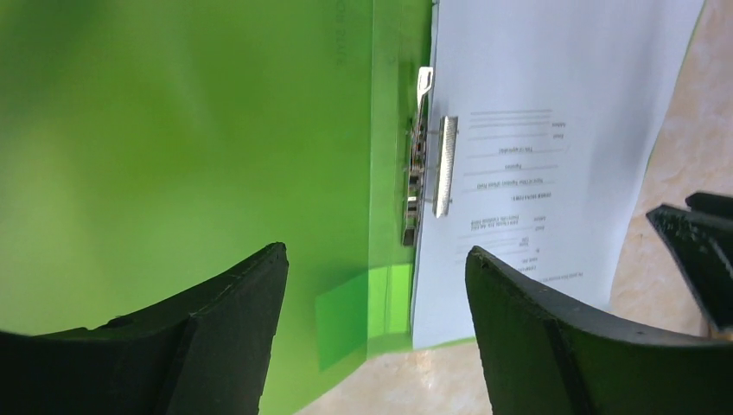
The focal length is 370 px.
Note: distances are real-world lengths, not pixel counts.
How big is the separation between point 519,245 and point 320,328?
0.18m

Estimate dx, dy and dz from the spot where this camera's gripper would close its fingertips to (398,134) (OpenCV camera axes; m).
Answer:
(0.018, -0.069, 0.106)

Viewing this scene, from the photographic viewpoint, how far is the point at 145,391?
0.200 ft

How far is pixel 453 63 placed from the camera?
0.24 m

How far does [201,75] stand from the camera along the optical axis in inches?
8.23

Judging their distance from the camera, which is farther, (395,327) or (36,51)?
(395,327)

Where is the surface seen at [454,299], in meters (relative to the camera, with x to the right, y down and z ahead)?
(0.070, 0.080, 0.323)

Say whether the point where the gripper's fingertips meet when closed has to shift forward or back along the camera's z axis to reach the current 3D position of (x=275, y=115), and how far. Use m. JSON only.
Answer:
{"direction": "forward", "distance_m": 0.080}

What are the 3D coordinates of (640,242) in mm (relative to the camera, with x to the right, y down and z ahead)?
(264, 35, 366)

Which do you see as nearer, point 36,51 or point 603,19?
point 36,51

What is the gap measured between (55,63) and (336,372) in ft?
0.96

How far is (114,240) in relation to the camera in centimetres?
23.6

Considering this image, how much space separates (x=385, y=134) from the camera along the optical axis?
0.830ft

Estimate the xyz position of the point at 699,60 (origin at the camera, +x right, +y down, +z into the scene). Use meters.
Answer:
(0.261, -0.117, 0.295)

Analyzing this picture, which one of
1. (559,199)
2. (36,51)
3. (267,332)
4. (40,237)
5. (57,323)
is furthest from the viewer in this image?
(559,199)

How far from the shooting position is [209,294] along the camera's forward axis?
9.4cm

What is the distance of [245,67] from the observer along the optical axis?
0.700 feet

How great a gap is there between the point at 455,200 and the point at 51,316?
29.0cm

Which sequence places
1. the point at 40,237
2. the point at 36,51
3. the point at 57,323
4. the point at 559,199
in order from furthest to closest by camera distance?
1. the point at 559,199
2. the point at 57,323
3. the point at 40,237
4. the point at 36,51

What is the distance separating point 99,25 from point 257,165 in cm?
10.5

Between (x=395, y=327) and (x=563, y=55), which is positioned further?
(x=395, y=327)

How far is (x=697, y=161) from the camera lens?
0.34 m

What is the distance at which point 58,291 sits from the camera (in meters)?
0.24

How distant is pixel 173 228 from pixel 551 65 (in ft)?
0.93

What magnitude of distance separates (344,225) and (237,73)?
4.80 inches

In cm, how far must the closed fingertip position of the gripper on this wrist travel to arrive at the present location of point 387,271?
15.4

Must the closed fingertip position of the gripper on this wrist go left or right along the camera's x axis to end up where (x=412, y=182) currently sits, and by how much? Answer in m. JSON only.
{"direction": "right", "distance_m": 0.029}
